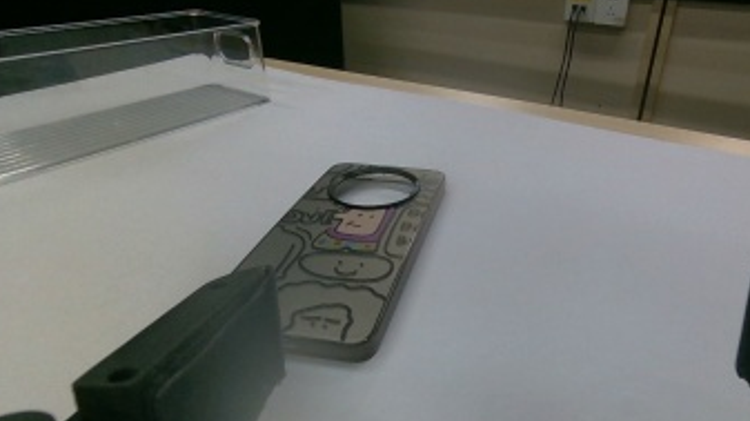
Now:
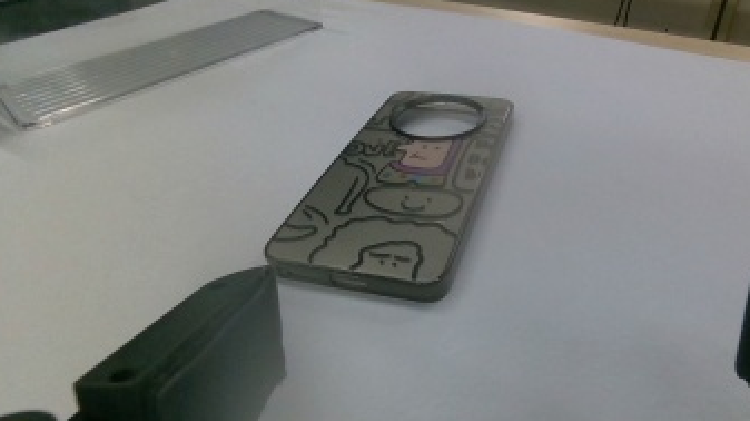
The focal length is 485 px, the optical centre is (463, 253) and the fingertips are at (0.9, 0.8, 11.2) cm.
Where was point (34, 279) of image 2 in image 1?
out of view
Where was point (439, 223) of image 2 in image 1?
[370, 287]
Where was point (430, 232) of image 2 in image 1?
[361, 295]
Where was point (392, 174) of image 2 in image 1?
[327, 241]
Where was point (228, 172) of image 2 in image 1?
[165, 240]
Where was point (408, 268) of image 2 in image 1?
[337, 330]
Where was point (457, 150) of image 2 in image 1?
[390, 218]
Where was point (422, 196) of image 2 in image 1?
[355, 261]
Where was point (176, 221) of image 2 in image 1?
[108, 289]
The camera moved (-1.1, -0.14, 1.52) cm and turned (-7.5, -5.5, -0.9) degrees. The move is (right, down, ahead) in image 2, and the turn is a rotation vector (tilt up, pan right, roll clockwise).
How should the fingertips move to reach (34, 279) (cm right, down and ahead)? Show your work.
In image 1: out of view, so can't triangulate
Depth by eye ≈ 20.4 cm
Right of the camera ≈ -18.3 cm
Down from the camera ≈ 1.1 cm
From the fingertips = (right, down, depth) - fingertips = (-18.3, 1.1, 20.4) - (0.9, 0.8, 11.2) = (-19.2, 0.3, 9.2) cm
Between the fingers? no
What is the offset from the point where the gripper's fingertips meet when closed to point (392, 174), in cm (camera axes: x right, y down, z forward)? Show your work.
In image 1: (327, 241)
Lens distortion: small
With the camera's turn undone = (327, 241) rotated by (7.5, 5.5, 0.9) degrees = (375, 176)
Parallax in x = 375 - 392 = -17 px
Pixels from centre = 375 - 463 = -88 px
Depth = (focal length · move right - pixels from centre · move ahead) / parallax = (485 · (-1.1) - (-88) · 1.52) / (-17) = (-533.5 - (-133.76)) / (-17) = -399.74 / (-17) = 23.5 cm
Right of the camera = (x - centre x) · depth / focal length = (392 - 463) · 23.5 / 485 = -3.4 cm
Down from the camera = (y - centre y) · depth / focal length = (174 - 253) · 23.5 / 485 = -3.8 cm
From the fingertips = (right, down, depth) - fingertips = (-3.4, -3.8, 23.5) - (0.9, 0.8, 11.2) = (-4.3, -4.6, 12.3) cm
Between the fingers? no
